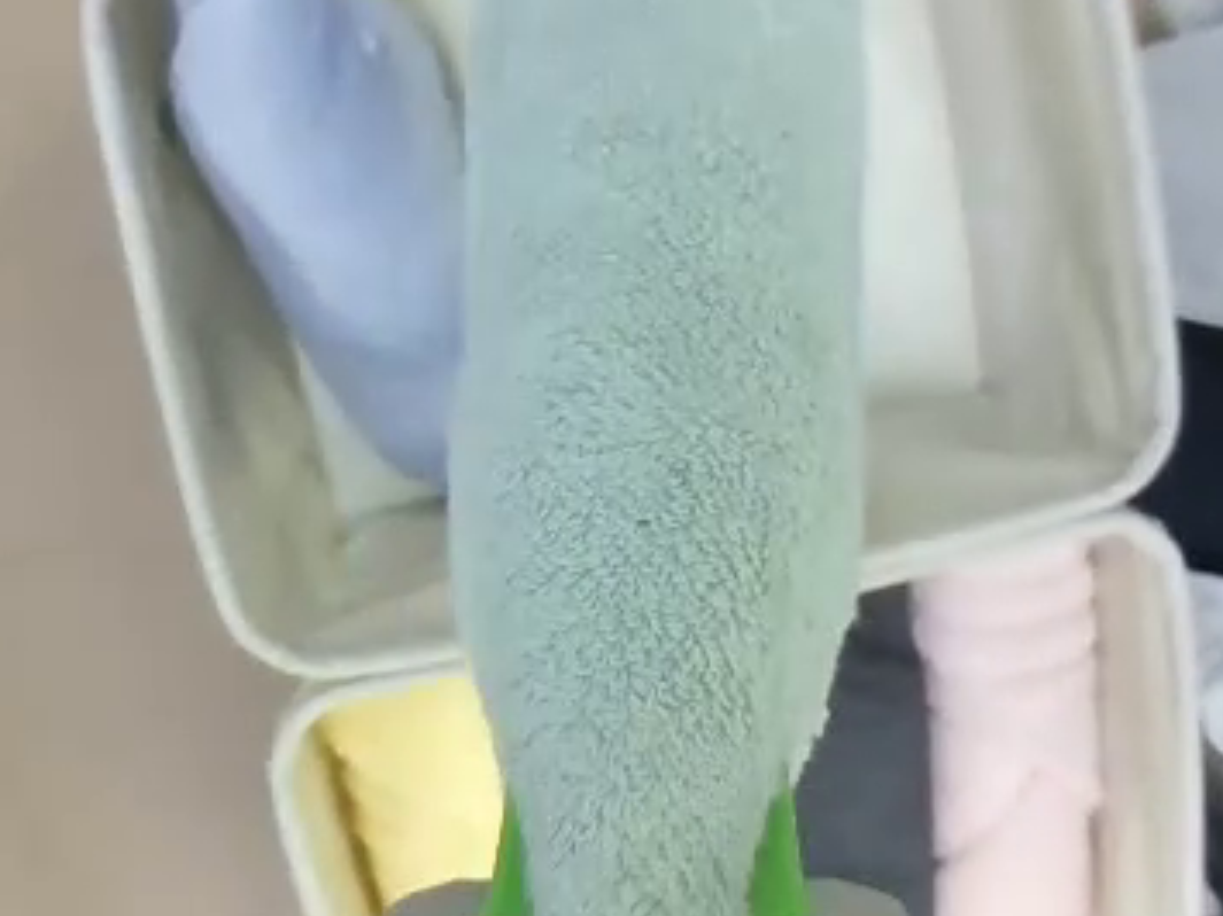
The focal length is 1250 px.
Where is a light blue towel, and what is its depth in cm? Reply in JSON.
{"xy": [656, 432], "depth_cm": 12.3}
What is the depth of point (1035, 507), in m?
0.34
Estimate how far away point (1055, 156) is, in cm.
37.8
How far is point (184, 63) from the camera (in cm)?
29.2
